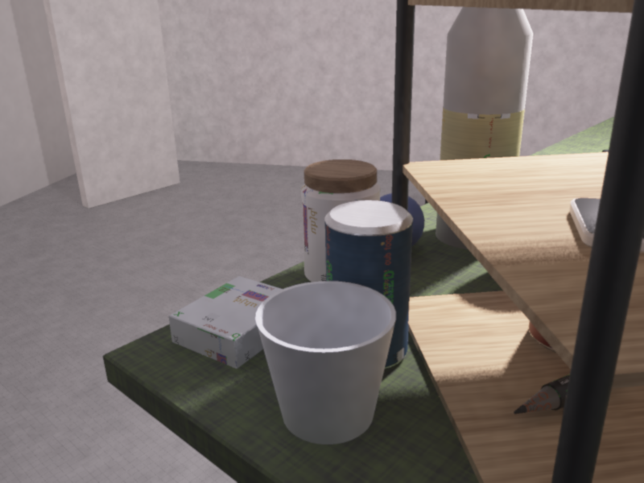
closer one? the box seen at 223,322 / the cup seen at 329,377 The cup
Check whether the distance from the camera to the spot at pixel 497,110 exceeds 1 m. No
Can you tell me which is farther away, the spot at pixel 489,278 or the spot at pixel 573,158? The spot at pixel 489,278
